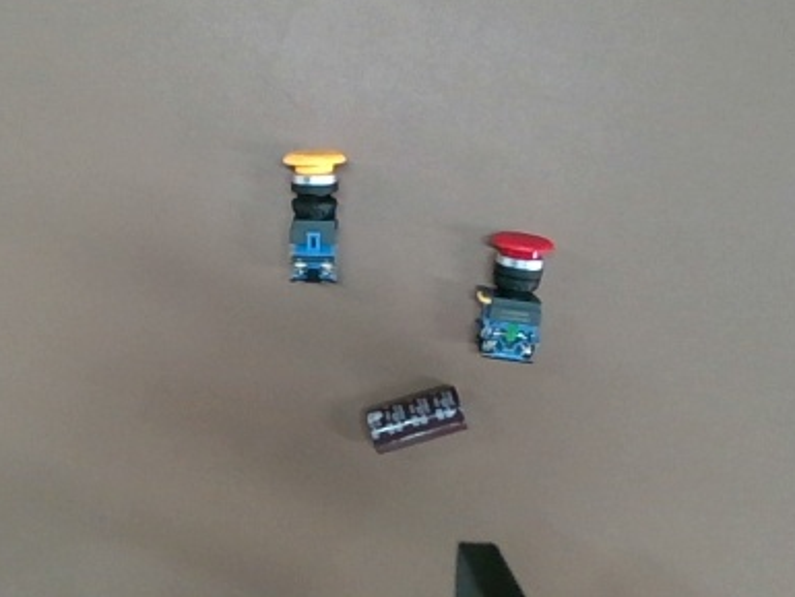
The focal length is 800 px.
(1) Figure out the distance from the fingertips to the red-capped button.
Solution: 14.7 inches
